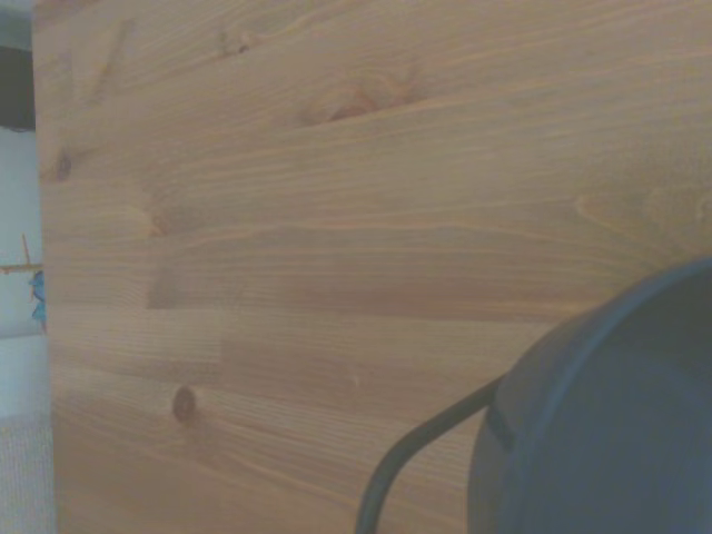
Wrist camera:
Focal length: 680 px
**Question:** Is there a wooden table in this image? Write 1 for yes and 0 for no.
**Answer:** 1

**Question:** Could you estimate how far the surface at 615,159 is from the camera, in m? Round it.
**Answer:** Approximately 0.24 m.

